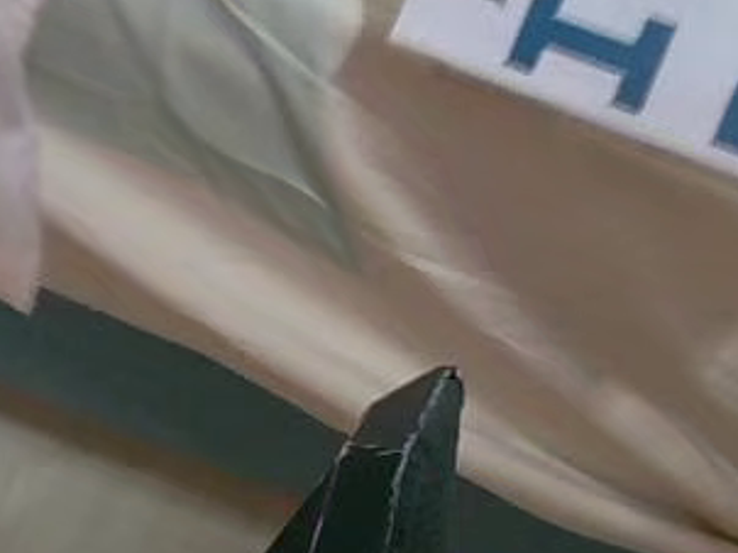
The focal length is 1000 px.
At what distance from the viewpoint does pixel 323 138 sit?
0.320 meters

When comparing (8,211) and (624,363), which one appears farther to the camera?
(624,363)

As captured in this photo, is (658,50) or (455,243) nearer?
(658,50)

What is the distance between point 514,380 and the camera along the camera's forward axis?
37.3 centimetres

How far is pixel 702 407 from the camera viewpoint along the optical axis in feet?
1.184

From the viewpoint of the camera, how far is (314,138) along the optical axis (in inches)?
12.66

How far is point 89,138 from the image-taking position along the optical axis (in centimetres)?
34.9

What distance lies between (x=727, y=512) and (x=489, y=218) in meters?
0.176

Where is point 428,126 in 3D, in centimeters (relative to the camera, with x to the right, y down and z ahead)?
(1.9, -4.7, 31.1)

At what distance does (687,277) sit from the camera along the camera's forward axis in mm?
324

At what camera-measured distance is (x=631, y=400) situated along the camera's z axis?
366 millimetres

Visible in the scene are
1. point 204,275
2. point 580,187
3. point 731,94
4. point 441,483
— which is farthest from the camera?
point 204,275

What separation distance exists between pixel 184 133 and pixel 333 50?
6.3 cm

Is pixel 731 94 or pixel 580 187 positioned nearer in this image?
pixel 731 94

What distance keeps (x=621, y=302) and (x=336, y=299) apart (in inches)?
4.04

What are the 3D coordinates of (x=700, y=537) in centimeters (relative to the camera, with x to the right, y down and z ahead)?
(14.3, 11.3, 41.8)

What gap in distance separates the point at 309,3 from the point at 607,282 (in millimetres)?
131

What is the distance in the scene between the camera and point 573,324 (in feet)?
1.137

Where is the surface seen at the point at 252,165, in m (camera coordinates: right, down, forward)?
(-0.037, -0.037, 0.338)

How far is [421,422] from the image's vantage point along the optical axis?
0.317 feet

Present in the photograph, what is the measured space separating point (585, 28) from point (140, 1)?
5.32 inches

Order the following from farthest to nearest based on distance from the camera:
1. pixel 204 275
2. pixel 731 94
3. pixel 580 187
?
1. pixel 204 275
2. pixel 580 187
3. pixel 731 94

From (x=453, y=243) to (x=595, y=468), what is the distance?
0.417ft
